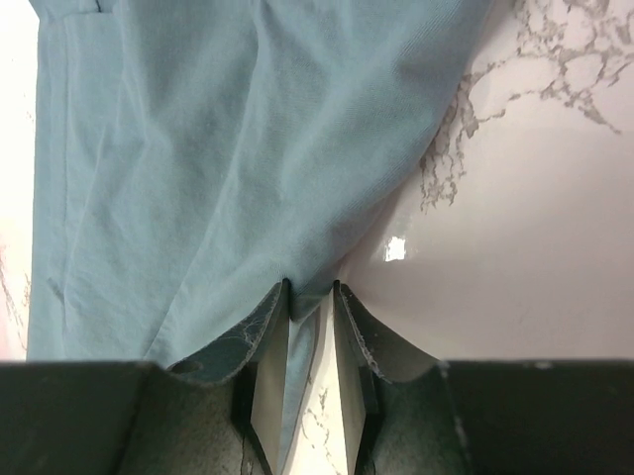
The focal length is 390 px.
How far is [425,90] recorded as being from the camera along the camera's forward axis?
12.5 cm

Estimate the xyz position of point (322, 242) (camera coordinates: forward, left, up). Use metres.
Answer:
(0.153, -0.003, -0.002)

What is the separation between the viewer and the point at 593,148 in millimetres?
105

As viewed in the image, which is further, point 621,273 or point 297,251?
point 297,251

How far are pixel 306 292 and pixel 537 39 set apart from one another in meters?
0.12

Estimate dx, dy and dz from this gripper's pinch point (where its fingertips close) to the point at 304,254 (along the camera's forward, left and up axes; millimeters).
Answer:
(9, 2, 14)

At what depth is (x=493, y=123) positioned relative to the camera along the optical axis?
11.9 centimetres

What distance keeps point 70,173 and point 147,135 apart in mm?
103

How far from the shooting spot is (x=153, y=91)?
0.650ft

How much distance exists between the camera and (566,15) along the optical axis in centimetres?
10.6

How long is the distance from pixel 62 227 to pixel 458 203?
0.28 m

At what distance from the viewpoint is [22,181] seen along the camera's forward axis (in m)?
0.32

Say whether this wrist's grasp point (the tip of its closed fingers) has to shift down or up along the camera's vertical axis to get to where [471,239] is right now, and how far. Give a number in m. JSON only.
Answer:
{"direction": "up", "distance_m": 0.020}

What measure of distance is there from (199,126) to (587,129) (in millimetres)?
158

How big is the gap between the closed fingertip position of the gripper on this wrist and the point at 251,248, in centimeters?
4.4

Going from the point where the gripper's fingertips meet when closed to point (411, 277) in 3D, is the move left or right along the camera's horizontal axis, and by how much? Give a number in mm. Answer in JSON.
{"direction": "right", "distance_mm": 36}

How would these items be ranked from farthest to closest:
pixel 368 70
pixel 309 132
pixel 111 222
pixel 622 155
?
pixel 111 222, pixel 309 132, pixel 368 70, pixel 622 155

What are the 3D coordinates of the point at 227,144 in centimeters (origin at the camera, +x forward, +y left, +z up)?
(18.5, 4.2, 4.5)

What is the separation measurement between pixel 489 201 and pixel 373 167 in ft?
0.13

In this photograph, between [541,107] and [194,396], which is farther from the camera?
[541,107]

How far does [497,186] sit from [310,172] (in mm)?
69

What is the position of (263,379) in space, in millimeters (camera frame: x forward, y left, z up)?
(65, 9, -24)

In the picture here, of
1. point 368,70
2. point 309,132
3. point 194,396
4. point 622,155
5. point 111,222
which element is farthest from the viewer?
point 111,222

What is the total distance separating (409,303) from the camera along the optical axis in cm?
14.0

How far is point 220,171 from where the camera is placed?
18.9 cm

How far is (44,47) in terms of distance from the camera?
0.27 metres
